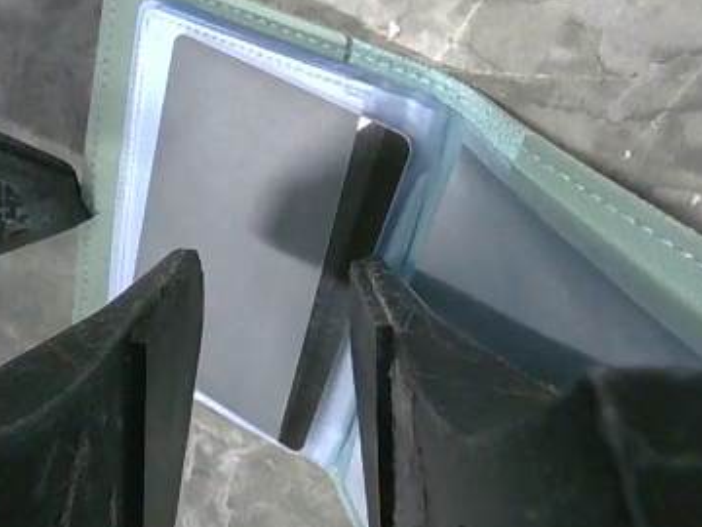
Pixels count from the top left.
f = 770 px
Prompt: Checking: how far is the dark credit card at (242, 229) from pixel (84, 131), in metres?
Response: 0.066

Prompt: For my depth test, please say which of pixel (63, 326) and the dark credit card at (242, 229) is the farther object.
Response: pixel (63, 326)

Prompt: From where the camera sits, does pixel (623, 393) lie nearer than pixel (312, 502)?
Response: yes

Prompt: Depth check: is pixel (84, 131) in front of pixel (607, 213) from the camera's point of view?
Response: no

Prompt: I want to know how far pixel (312, 502) is from pixel (63, 326). In metres, please.
Response: 0.096

